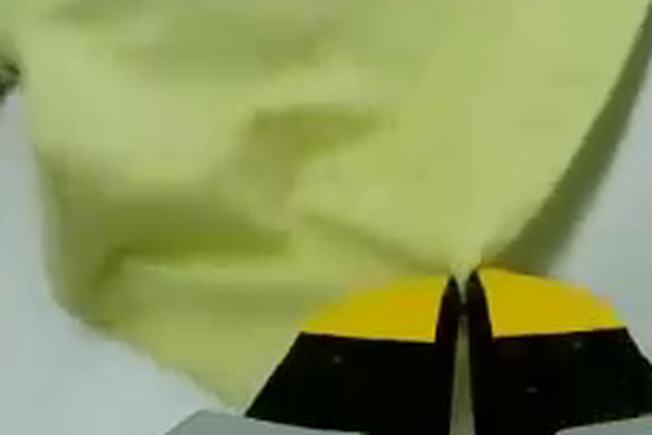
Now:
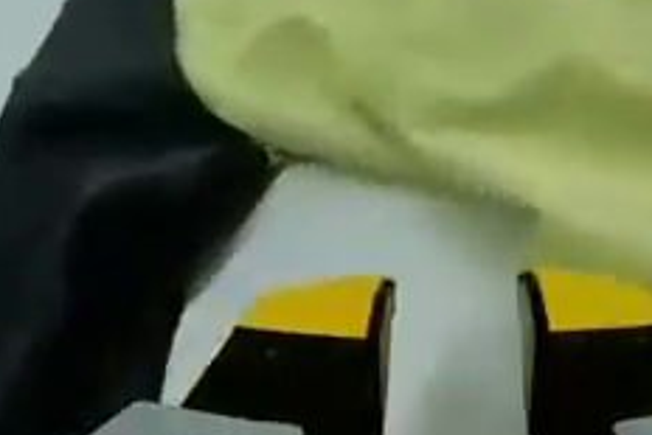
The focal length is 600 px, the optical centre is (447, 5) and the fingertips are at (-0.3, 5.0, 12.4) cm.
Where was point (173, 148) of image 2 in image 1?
out of view
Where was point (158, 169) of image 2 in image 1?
out of view
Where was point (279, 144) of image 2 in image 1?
[12, 62]
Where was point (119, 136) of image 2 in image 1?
out of view
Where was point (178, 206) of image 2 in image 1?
out of view
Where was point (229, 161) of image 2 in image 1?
out of view
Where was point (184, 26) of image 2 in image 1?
out of view
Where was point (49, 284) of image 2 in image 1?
out of view
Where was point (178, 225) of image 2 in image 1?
out of view
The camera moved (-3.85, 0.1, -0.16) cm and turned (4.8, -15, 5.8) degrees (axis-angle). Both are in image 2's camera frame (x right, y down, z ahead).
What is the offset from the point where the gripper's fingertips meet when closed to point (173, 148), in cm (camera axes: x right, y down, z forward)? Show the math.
In image 1: out of view, so can't triangulate
Depth ≈ 18.7 cm
Right of the camera ≈ -9.4 cm
Down from the camera ≈ 4.9 cm
Offset = (right, down, depth) - fingertips = (-9.4, 4.9, 18.7) - (-0.3, 5.0, 12.4) = (-9.1, -0.1, 6.3) cm
Would closing now pinch that exact spot? no
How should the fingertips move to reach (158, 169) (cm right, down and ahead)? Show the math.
In image 1: out of view, so can't triangulate
Depth ≈ 17.8 cm
Right of the camera ≈ -9.6 cm
Down from the camera ≈ 5.5 cm
Offset = (right, down, depth) - fingertips = (-9.6, 5.5, 17.8) - (-0.3, 5.0, 12.4) = (-9.3, 0.5, 5.4) cm
Would closing now pinch that exact spot? no
